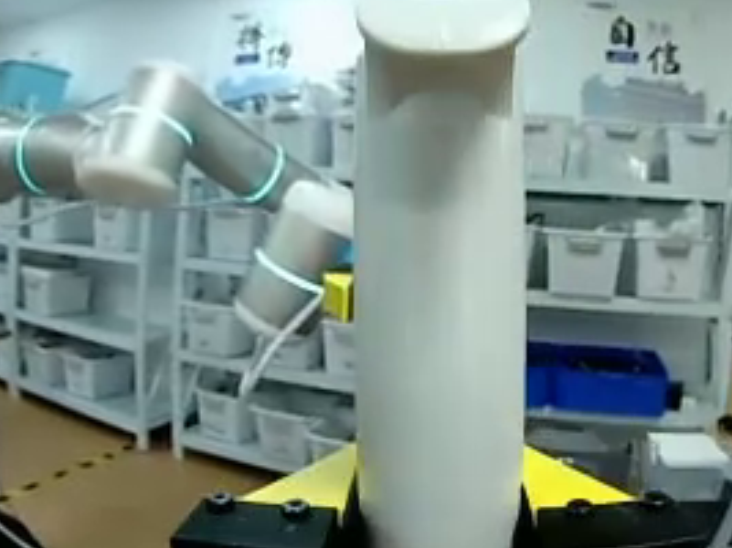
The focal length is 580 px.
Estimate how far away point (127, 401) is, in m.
2.74
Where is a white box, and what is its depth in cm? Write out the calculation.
Position in the image: (579, 256)
Opposite edges: (551, 262), (622, 265)
Size in pixels = sqrt((622 - 551)**2 + (265 - 262)**2) = 71 px
Real size ~ 25.4 cm
Distance = focal length * real size / size in pixels = 580 * 25.4 / 71 = 207.5 cm
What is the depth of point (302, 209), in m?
0.60
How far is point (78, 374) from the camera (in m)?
2.68
